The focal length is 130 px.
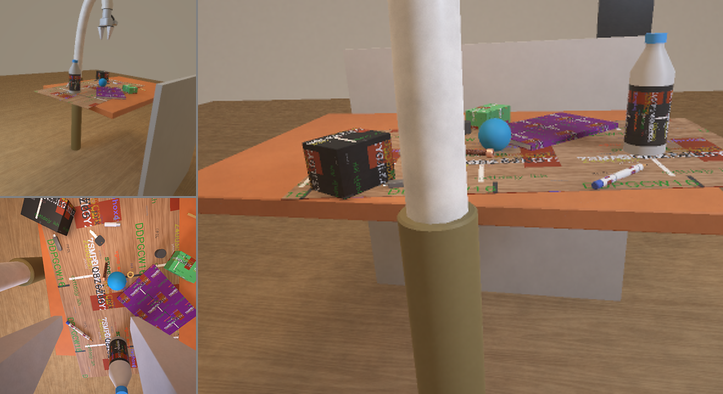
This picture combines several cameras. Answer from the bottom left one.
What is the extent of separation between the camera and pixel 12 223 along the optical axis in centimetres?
99.1

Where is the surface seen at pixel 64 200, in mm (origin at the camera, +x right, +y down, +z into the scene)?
(-77, -219, 282)

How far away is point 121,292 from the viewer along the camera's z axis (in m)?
0.412

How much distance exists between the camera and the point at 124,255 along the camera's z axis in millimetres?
372

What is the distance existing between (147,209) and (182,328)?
401 millimetres

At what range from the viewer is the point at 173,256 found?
1.123 ft

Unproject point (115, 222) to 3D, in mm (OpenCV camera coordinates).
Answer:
(49, -207, 340)

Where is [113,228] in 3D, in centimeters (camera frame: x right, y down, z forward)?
(4.7, -19.6, 35.1)

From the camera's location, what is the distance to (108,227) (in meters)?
0.352

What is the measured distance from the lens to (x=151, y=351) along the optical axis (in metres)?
0.052

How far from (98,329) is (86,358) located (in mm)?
140

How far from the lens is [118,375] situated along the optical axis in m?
0.334

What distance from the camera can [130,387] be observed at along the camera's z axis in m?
1.423

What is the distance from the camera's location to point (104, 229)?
1.164 feet
